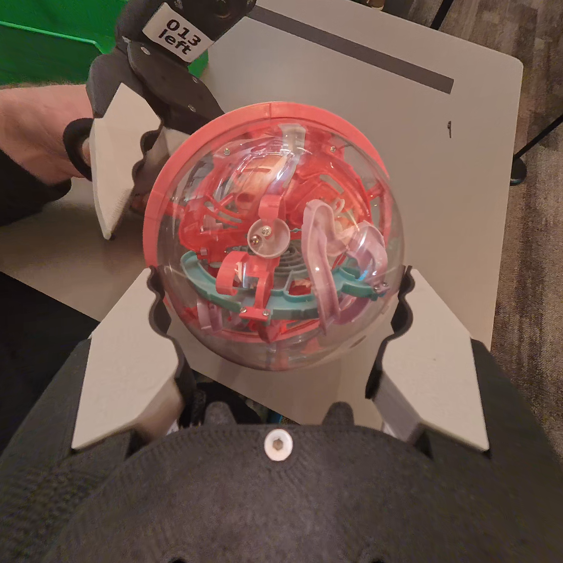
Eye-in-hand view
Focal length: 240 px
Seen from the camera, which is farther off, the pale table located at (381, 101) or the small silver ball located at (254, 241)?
the pale table
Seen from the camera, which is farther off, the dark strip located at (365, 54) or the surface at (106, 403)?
the dark strip located at (365, 54)
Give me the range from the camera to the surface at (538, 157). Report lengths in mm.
1408 mm
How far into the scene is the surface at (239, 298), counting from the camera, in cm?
11.1 cm
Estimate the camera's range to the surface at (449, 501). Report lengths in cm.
4.2 cm
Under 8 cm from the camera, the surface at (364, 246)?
no
